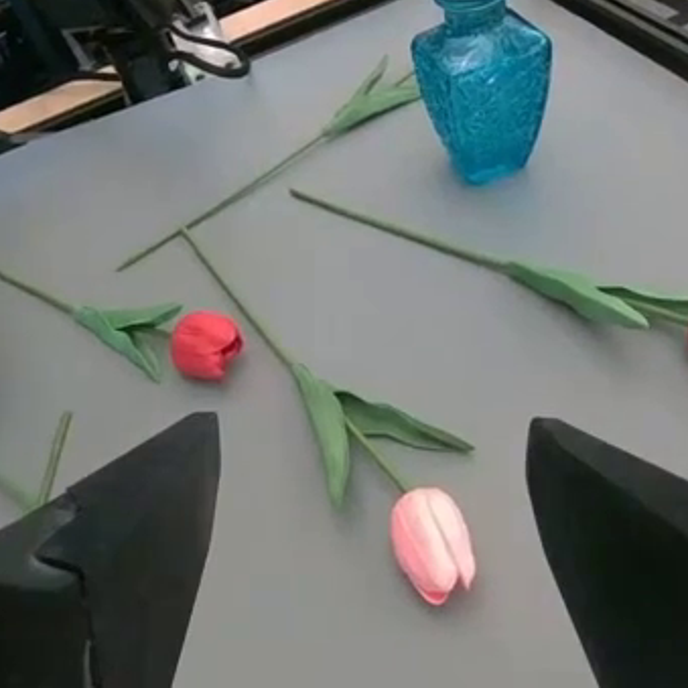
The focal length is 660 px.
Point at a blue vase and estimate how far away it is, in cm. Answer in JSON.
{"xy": [484, 57], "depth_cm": 37.7}
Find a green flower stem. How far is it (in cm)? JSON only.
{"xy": [329, 208], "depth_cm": 47.0}
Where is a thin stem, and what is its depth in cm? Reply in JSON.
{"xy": [270, 341], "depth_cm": 39.7}
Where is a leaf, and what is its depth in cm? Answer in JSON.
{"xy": [317, 392], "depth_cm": 34.9}
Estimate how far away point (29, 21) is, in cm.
241.6
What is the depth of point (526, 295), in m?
0.37
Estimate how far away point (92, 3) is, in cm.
53.4
